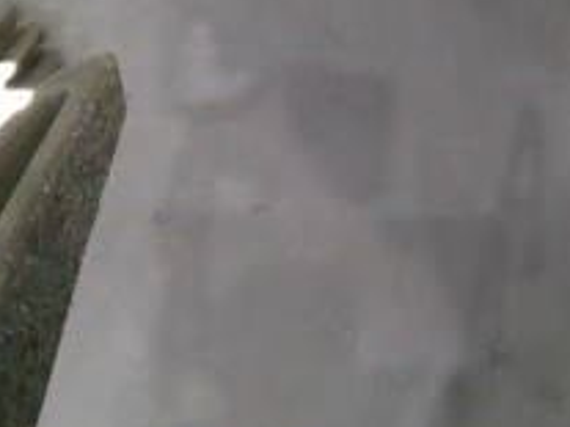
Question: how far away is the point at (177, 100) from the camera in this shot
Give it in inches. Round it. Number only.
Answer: 11

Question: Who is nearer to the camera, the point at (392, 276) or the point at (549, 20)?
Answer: point at (549, 20)

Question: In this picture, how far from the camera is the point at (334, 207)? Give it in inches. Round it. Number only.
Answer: 12

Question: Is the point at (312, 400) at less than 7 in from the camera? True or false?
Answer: False.

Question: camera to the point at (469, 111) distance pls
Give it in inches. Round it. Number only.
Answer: 11

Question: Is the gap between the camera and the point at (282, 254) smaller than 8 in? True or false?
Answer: False.

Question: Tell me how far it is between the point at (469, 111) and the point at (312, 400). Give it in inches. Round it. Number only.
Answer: 5

